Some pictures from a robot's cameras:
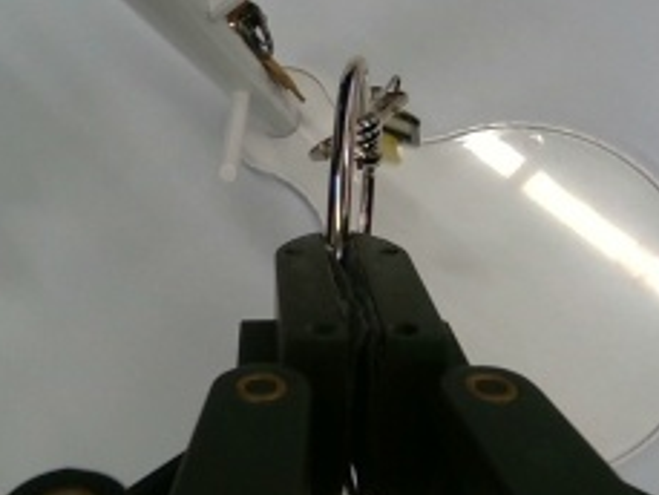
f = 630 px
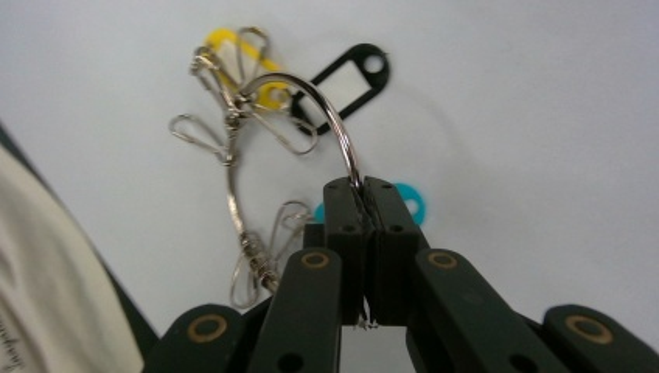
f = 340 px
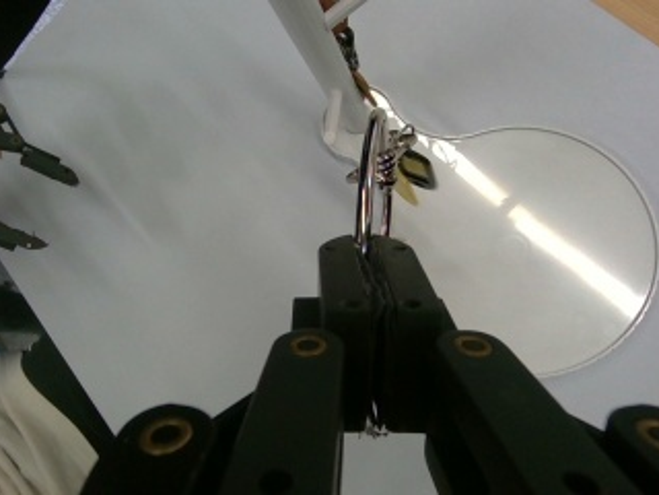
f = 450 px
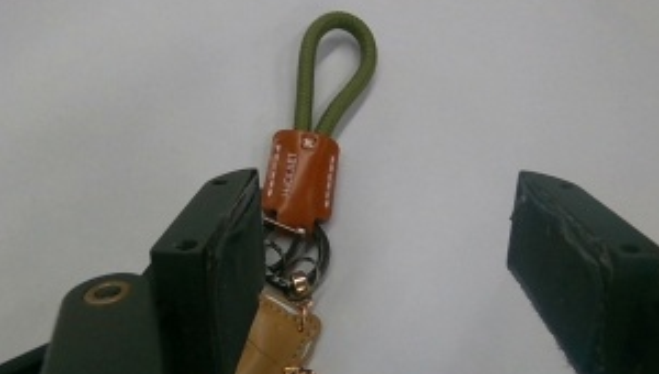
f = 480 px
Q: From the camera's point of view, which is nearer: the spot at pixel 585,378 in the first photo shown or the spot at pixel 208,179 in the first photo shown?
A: spot at pixel 585,378 in the first photo shown
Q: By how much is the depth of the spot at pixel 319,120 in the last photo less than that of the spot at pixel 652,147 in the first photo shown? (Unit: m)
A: 0.099
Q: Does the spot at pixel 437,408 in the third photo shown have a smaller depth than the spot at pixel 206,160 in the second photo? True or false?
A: True
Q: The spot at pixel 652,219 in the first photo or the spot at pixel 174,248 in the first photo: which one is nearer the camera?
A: spot at pixel 652,219 in the first photo
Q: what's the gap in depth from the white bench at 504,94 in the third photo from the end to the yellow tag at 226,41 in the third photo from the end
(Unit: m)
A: 0.034
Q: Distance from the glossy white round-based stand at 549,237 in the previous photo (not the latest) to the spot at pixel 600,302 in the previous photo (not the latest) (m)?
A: 0.050
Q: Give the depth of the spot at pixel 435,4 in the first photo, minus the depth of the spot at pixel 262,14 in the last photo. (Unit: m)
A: 0.106
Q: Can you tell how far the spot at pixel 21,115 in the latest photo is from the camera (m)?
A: 0.181
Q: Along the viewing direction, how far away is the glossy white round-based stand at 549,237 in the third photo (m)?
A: 0.297
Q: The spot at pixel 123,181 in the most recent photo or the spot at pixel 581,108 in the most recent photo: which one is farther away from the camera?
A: spot at pixel 581,108 in the most recent photo
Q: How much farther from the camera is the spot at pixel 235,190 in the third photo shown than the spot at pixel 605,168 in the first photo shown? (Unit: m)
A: 0.075
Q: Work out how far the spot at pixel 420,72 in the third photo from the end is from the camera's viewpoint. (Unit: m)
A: 0.132
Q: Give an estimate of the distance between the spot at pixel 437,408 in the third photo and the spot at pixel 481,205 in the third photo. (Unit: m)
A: 0.257
